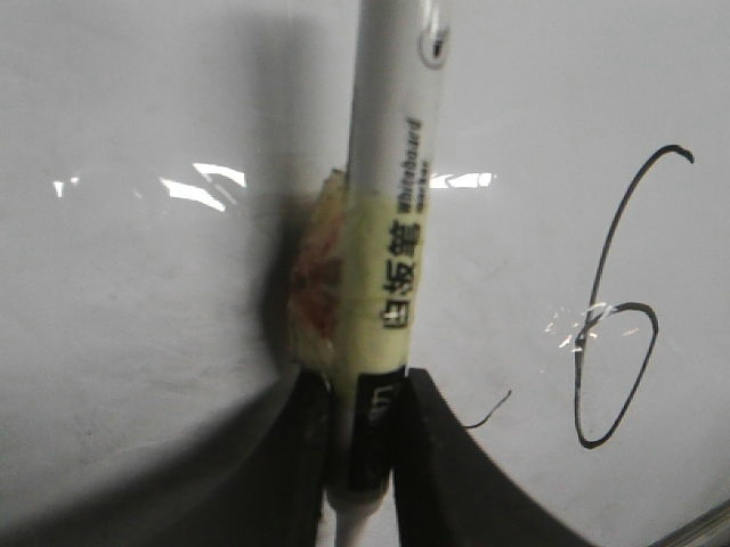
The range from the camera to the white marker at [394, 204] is 0.08 meters.
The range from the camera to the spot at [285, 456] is 0.08 meters.
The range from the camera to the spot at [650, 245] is 0.19 meters.
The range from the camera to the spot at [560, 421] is 0.18 meters.
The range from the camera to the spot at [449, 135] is 0.14 meters.
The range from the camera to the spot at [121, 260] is 0.11 meters.
